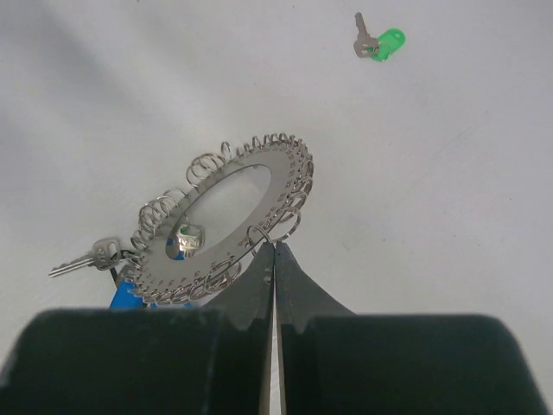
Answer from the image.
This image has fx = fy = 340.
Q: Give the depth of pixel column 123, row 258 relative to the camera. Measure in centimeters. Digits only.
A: 25.2
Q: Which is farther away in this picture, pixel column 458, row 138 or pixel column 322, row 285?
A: pixel column 458, row 138
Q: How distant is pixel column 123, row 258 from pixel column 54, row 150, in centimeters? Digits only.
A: 10.7
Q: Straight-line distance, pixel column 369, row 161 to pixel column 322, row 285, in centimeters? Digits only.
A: 12.3
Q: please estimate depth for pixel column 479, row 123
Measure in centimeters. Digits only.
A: 34.6
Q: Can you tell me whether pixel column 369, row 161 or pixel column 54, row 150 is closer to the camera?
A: pixel column 54, row 150
